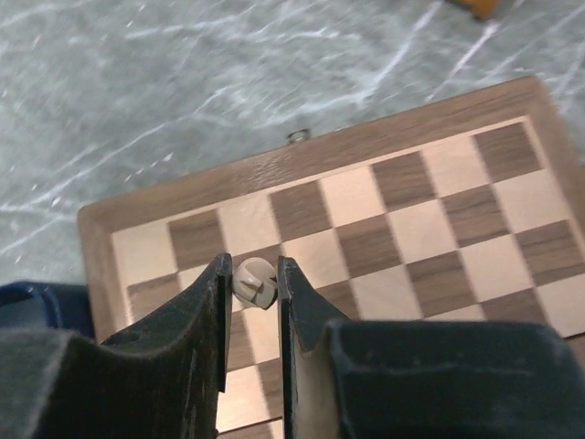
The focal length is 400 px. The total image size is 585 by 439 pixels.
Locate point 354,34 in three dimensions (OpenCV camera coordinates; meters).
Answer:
(0.043, -0.129, 0.277)

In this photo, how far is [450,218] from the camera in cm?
22.4

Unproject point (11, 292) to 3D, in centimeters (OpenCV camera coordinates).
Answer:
(-14.9, 3.9, 20.2)

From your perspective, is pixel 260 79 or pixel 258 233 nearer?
pixel 258 233

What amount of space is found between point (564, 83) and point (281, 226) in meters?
0.209

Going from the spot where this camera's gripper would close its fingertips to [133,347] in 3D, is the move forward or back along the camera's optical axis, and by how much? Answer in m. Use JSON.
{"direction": "back", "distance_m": 0.080}

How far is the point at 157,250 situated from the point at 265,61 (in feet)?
0.489

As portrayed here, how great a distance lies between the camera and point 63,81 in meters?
0.278

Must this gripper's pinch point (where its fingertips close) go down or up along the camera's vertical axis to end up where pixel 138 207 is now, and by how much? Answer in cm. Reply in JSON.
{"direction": "up", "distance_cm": 2.5}

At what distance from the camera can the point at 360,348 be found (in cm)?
3.4

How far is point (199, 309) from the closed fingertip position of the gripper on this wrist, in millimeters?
55

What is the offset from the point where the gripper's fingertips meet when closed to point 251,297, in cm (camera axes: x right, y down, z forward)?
(-0.2, 1.1, 0.0)

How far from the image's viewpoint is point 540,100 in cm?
23.6

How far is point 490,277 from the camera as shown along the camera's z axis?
0.217 metres

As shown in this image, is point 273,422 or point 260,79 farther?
point 260,79

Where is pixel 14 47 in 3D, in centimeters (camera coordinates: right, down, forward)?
(-21.0, -13.0, 28.6)

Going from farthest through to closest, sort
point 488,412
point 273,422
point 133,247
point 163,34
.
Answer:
point 163,34, point 133,247, point 273,422, point 488,412

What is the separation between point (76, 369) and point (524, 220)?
0.236 metres

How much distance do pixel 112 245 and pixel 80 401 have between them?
0.678 feet

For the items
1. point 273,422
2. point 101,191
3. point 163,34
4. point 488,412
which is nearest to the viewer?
point 488,412

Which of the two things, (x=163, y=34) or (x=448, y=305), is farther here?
(x=163, y=34)

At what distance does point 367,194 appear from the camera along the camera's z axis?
0.751 feet

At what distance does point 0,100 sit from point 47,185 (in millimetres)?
80

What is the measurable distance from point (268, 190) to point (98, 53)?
0.173m

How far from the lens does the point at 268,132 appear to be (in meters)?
0.265

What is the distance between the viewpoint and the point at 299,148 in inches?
9.28

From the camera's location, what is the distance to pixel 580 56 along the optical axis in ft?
0.878
